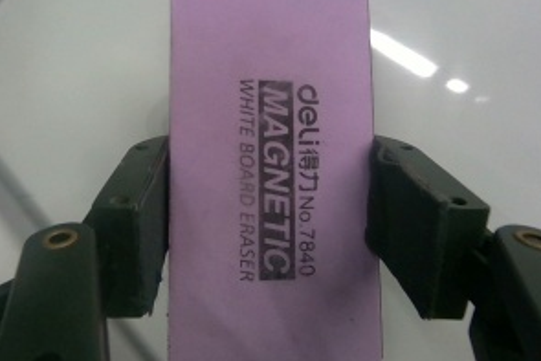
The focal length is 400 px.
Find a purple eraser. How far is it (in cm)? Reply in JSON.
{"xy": [276, 286], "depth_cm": 8.5}
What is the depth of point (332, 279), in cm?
8.7
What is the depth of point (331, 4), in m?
0.092
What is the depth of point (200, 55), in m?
0.088
